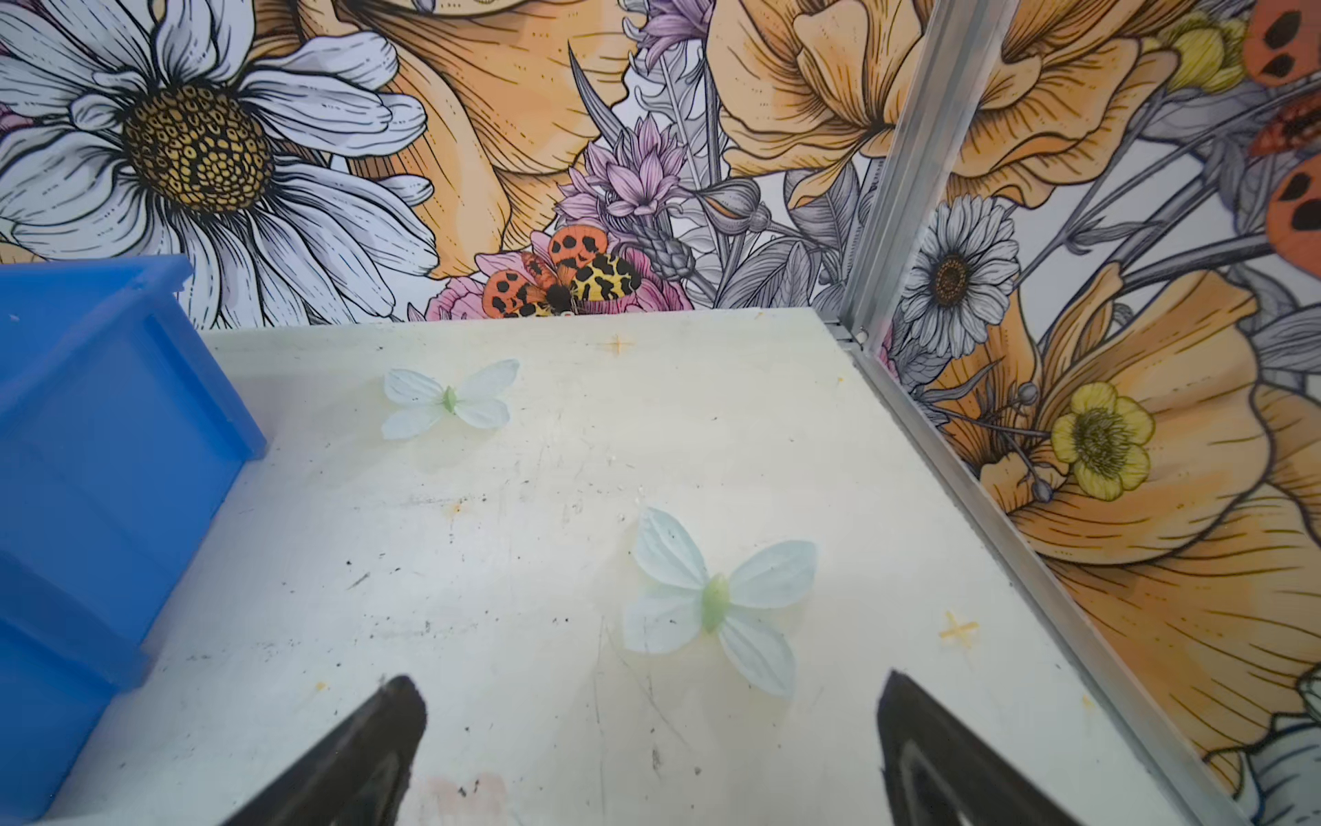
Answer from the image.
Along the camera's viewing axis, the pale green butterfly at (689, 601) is 24.7 cm out.
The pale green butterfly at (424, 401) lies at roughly 35.4 cm from the camera.
